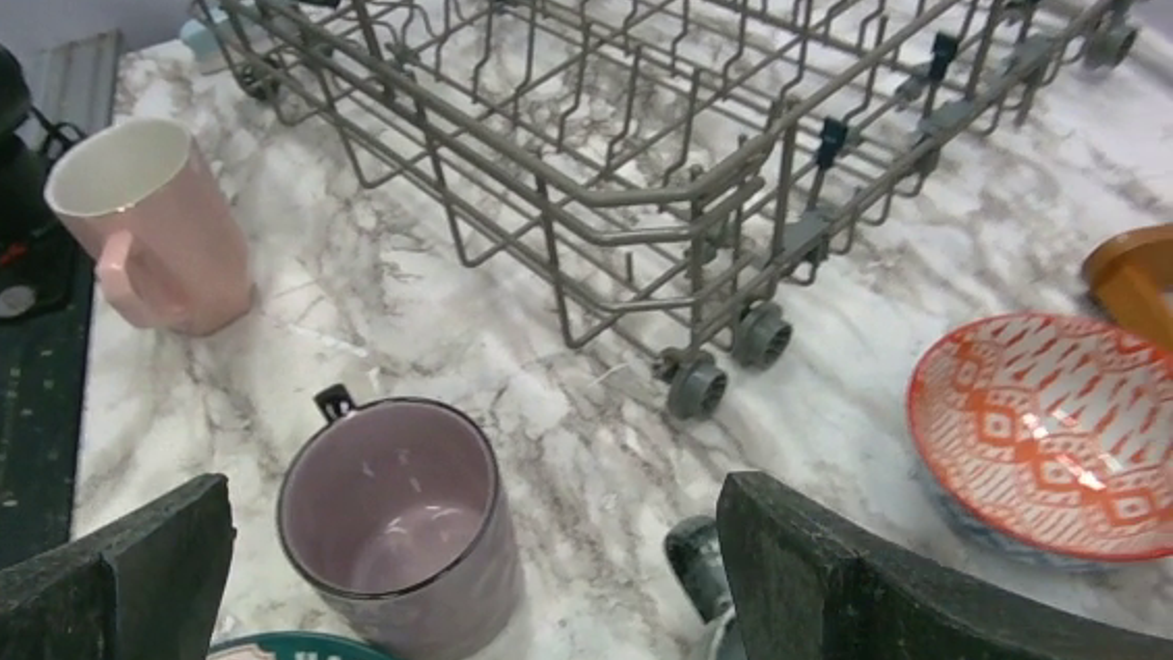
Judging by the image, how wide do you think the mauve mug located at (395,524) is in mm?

102

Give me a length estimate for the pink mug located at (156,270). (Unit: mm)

127

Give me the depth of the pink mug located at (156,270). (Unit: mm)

442

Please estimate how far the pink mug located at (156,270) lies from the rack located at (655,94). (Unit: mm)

364

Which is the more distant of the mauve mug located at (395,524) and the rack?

rack

